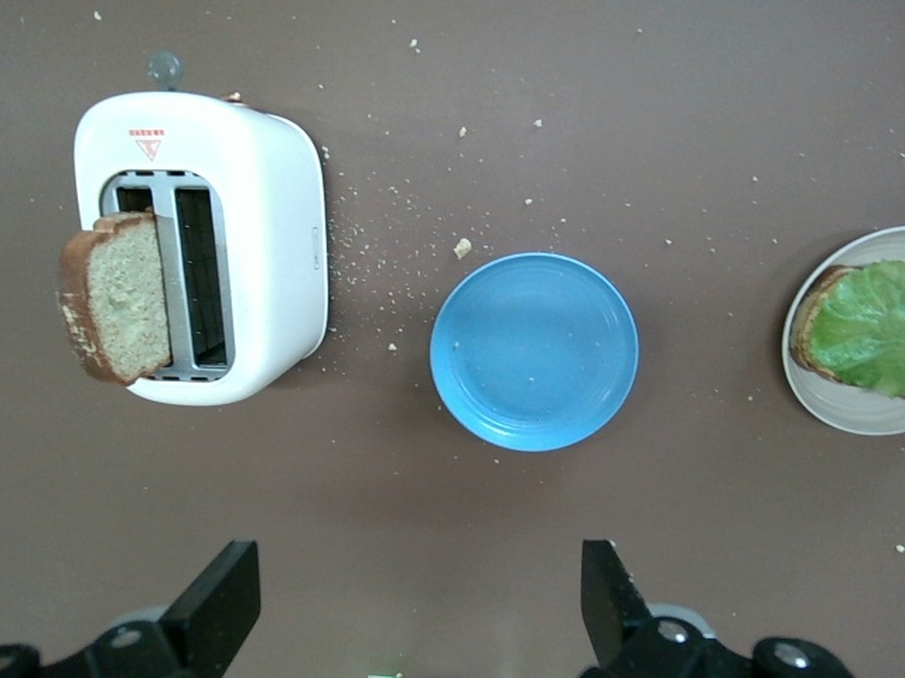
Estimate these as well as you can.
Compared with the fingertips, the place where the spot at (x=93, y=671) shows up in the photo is lower.
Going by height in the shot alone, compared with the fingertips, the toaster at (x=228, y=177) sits higher.
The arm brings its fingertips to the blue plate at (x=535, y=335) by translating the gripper 8.6 centimeters right, 3.9 centimeters up and 38.0 centimeters forward.
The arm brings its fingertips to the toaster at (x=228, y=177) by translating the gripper 14.3 centimeters left, 15.7 centimeters up and 21.5 centimeters forward.
